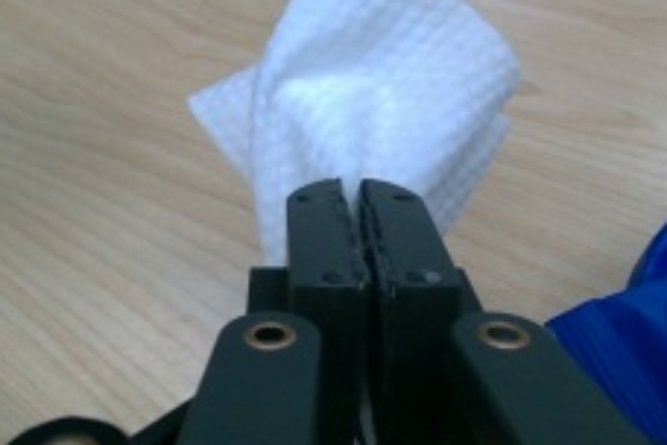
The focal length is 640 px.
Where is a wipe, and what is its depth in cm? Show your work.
Pixel: (370, 98)
Opposite edges: (267, 49), (464, 207)
Size in pixels = √((464 − 267)² + (207 − 49)²) = 253 px
Real size ≈ 5.4 cm
Depth = focal length × real size / size in pixels = 640 × 5.4 / 253 = 13.7 cm
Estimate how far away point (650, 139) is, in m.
0.209
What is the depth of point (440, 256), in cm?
8.2
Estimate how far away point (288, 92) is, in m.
0.132
